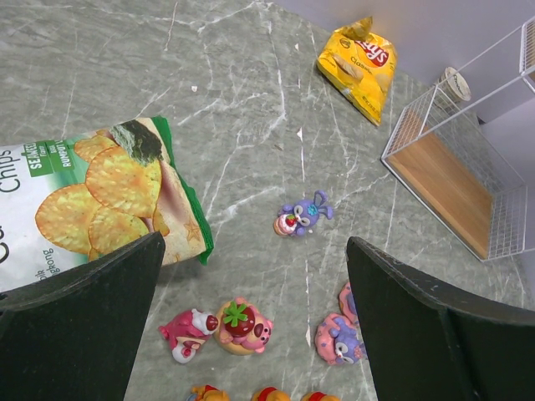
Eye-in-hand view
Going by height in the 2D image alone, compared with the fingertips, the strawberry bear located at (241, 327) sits lower.
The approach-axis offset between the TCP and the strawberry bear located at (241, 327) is 28 mm.
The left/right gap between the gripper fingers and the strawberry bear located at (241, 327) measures 19 mm to the left.
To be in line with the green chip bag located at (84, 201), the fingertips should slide 136 mm to the left.
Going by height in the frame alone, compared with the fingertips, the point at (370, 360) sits lower.
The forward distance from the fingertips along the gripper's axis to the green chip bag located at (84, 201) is 77 mm.
